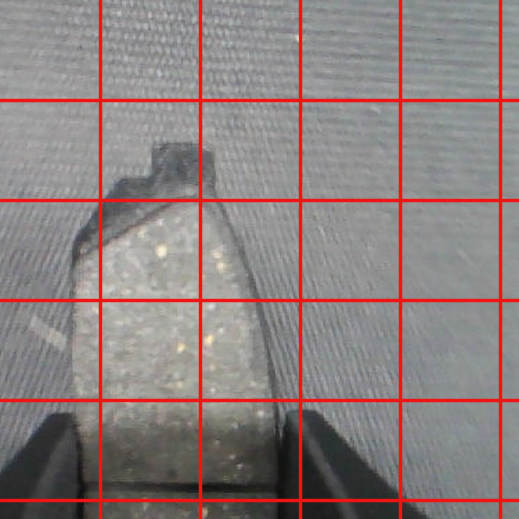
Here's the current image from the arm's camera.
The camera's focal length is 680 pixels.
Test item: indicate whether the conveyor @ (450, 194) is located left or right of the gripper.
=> right
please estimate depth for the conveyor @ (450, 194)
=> about 167 mm
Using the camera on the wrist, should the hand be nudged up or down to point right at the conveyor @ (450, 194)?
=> up
